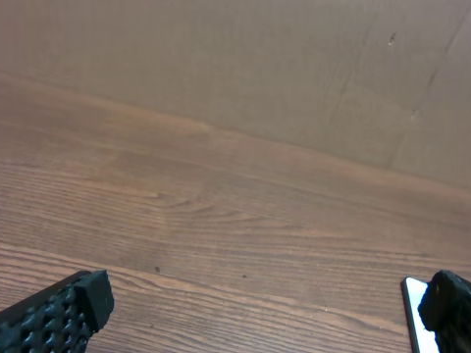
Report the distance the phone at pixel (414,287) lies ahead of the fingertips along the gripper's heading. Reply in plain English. Along the tool axis, the phone at pixel (414,287) sits beyond the tool tip by 19.1 centimetres.
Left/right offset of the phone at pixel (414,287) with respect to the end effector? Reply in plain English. For the fingers to line up with the phone at pixel (414,287), the hand should shift 17.7 centimetres right.
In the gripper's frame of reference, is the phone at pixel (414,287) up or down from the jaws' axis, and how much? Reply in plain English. The gripper's vertical error to the phone at pixel (414,287), expressed in its own frame, is 19.2 centimetres down.
